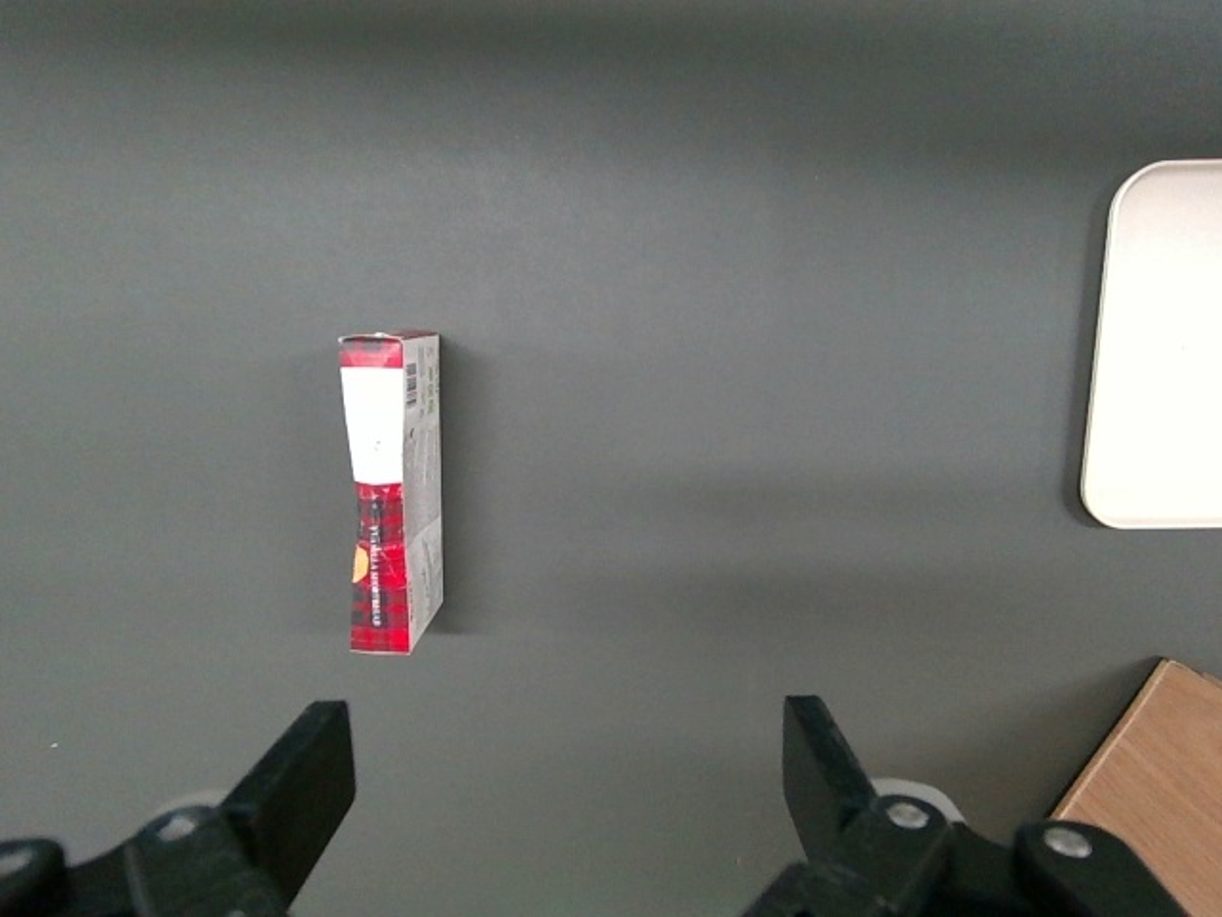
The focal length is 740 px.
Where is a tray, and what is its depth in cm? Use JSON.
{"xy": [1127, 384], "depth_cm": 54.1}
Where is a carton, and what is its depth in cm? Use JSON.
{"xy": [392, 493], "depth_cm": 45.2}
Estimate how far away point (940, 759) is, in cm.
59.9
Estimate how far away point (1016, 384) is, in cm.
54.2
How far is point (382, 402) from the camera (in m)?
0.44
